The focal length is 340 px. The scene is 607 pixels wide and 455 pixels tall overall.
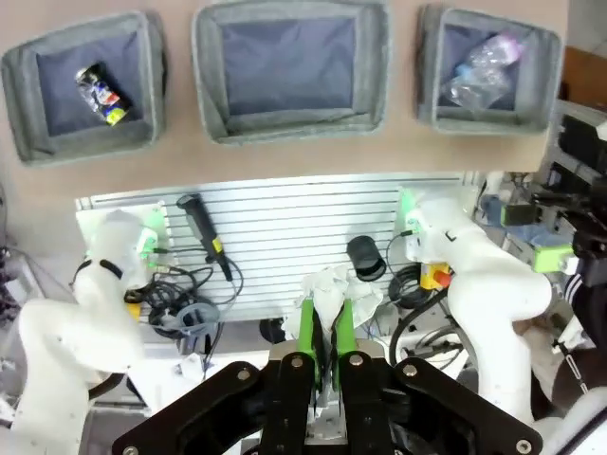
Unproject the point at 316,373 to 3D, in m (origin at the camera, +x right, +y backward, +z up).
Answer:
(0.003, -0.113, -0.049)

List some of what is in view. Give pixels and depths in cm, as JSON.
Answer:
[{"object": "dark can", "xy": [100, 90], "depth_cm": 44.2}, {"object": "white paper wad", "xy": [332, 289], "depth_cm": 14.3}, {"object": "bottle", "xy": [479, 69], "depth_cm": 51.4}]

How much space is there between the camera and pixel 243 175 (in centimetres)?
61.6

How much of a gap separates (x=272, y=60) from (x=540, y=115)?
0.537 metres

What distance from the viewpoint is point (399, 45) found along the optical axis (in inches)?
20.36

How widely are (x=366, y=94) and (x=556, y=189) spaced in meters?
1.719

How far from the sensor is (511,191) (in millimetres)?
1788

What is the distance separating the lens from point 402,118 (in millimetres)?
594

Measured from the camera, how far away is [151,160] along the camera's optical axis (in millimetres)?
570

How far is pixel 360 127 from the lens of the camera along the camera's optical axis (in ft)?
1.731

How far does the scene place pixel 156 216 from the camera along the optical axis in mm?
779

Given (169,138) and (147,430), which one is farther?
(169,138)

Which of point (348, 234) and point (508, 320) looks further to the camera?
point (348, 234)

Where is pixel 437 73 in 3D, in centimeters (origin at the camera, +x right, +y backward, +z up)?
(20.6, -47.5, 25.1)

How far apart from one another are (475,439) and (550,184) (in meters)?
2.095

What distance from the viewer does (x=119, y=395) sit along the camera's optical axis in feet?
7.140

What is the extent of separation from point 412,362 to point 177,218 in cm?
77.4

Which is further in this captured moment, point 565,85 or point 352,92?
point 565,85
